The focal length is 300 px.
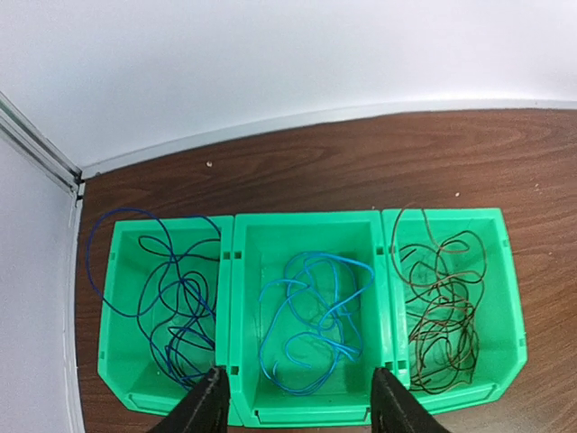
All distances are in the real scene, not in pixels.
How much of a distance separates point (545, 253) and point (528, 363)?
14.1 cm

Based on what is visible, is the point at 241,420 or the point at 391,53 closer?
the point at 241,420

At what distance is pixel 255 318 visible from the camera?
0.264 meters

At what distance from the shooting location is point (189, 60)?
294mm

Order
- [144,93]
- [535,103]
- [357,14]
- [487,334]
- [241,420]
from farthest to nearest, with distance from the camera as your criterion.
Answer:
[535,103], [144,93], [357,14], [487,334], [241,420]

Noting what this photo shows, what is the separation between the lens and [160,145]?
396mm

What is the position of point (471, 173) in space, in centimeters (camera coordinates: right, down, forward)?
(22.7, -6.7, 34.4)

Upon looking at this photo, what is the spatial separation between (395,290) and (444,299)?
105 mm

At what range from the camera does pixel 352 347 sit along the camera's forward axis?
272mm

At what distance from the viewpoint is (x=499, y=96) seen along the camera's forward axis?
405mm

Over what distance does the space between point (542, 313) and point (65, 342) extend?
0.595 metres

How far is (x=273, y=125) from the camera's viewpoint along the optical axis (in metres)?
0.395

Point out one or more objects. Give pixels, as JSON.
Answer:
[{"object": "light blue cable", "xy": [326, 310]}, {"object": "dark blue cable", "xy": [180, 298]}]

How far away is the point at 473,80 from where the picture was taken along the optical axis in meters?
0.376

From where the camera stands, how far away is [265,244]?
0.280 m

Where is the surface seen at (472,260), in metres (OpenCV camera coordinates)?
(0.178, 0.035, 0.269)

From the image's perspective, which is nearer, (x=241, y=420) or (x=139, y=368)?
(x=241, y=420)

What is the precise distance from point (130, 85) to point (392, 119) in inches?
13.42
